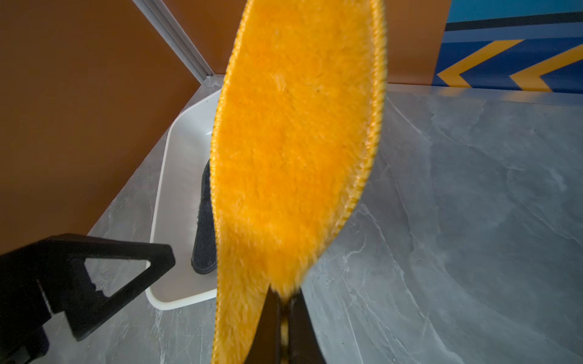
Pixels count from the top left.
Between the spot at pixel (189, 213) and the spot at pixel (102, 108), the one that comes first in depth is the spot at pixel (189, 213).
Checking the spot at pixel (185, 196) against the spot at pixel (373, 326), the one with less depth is the spot at pixel (373, 326).
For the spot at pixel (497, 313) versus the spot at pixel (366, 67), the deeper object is the spot at pixel (497, 313).
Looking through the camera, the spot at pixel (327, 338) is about 23.0 cm away.
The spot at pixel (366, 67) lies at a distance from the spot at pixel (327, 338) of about 25.7 cm.
